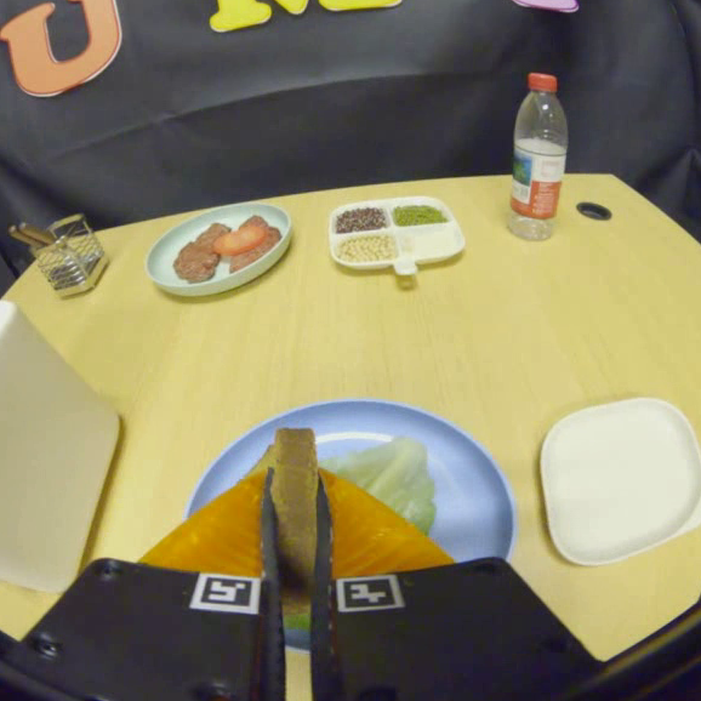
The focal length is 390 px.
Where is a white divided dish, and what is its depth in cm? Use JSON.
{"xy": [425, 244], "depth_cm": 43.6}
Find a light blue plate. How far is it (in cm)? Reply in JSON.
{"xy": [354, 423], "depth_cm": 26.3}
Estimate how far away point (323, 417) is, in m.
0.265
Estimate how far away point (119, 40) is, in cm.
52.1
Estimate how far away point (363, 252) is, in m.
0.442
